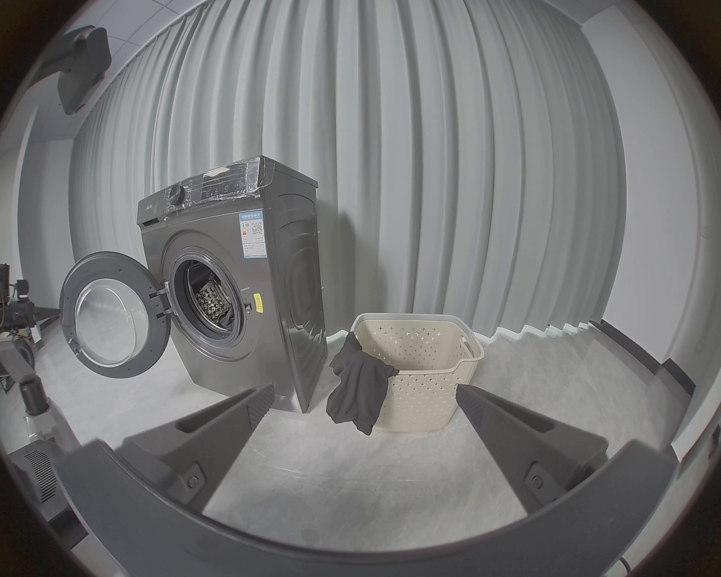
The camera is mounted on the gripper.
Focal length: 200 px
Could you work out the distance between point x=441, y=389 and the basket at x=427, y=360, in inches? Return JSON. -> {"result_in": 9.8}
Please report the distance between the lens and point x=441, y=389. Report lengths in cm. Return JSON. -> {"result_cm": 49.9}
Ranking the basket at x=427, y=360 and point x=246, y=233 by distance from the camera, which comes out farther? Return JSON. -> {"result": "basket at x=427, y=360"}
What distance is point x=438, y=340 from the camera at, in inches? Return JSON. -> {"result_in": 27.9}
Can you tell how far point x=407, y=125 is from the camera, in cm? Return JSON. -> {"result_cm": 72.2}
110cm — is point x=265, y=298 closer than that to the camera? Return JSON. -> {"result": true}
